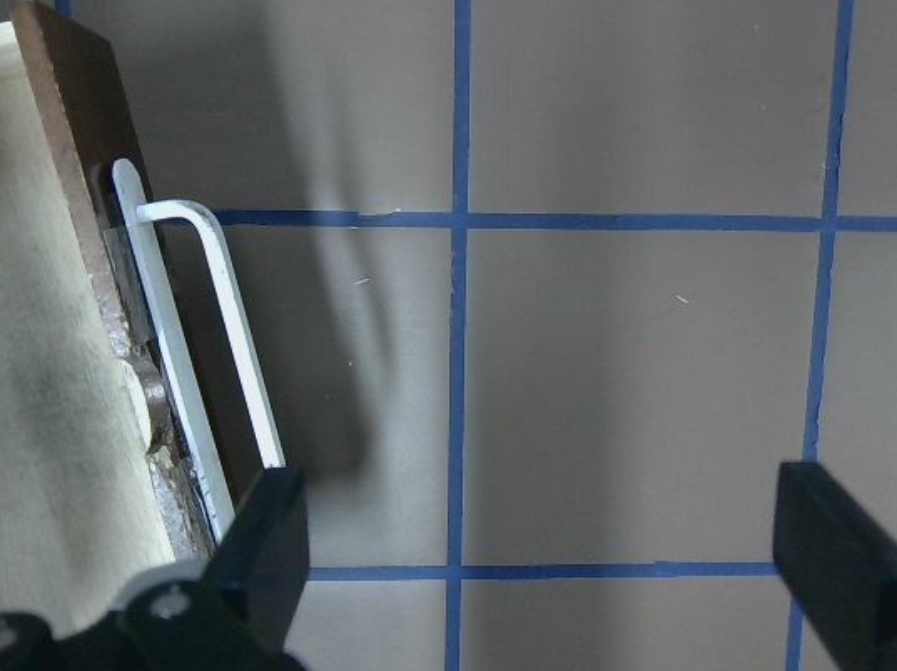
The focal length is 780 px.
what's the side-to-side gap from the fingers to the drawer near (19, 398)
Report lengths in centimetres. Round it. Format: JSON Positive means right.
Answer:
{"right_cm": -24}
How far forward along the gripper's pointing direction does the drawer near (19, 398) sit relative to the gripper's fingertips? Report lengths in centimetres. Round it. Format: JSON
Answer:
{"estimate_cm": 21}
